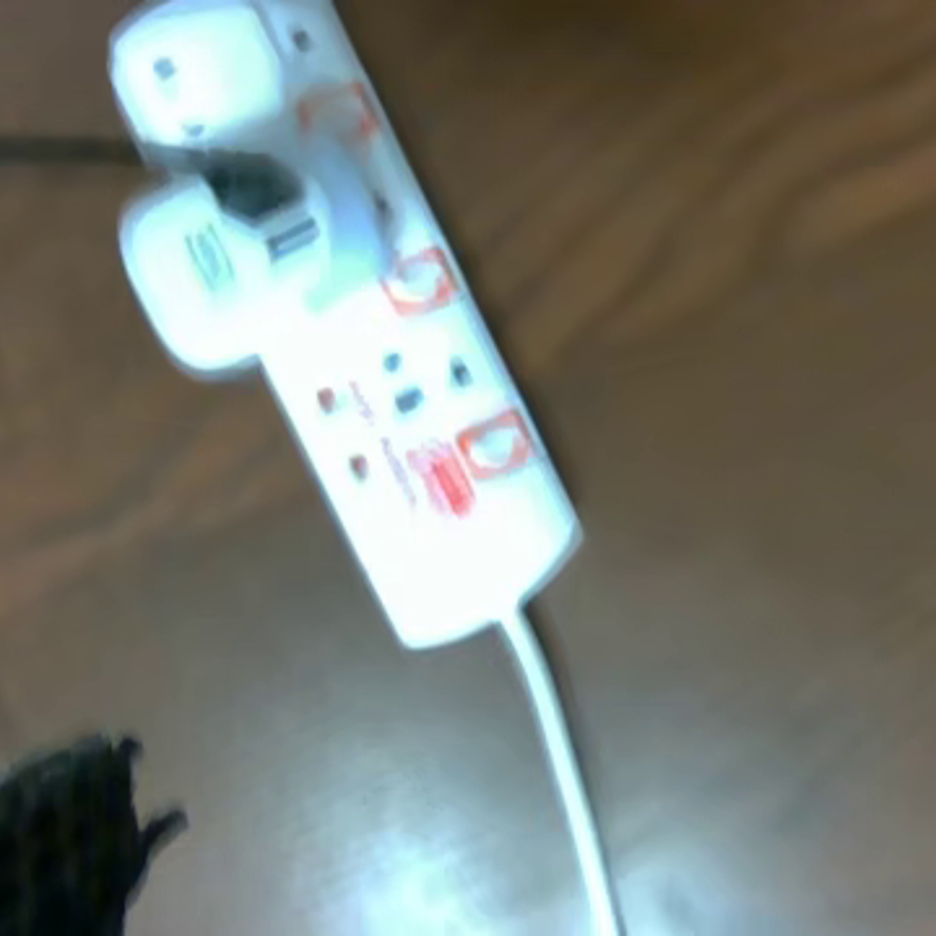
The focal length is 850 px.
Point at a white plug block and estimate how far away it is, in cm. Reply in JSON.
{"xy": [196, 55], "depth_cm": 24.6}
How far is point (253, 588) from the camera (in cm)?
28.6
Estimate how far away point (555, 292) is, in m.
0.280
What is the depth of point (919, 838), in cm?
29.3
